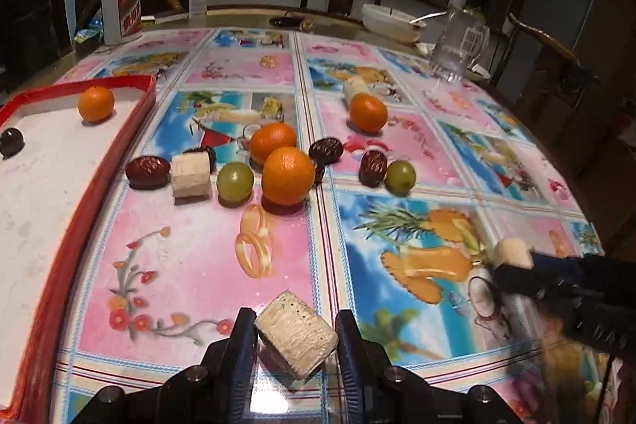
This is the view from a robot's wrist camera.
Question: Scanning upward from the bottom edge of the image, which of the orange fruit at pixel <289, 170> or the white bottle at pixel <201, 7> do you hit last?
Answer: The white bottle

Question: A rangefinder aimed at the white bottle at pixel <201, 7> accidentally measured the orange fruit at pixel <289, 170> instead. Is the resulting reading for the white bottle at pixel <201, 7> too low or too high?
Answer: Too low

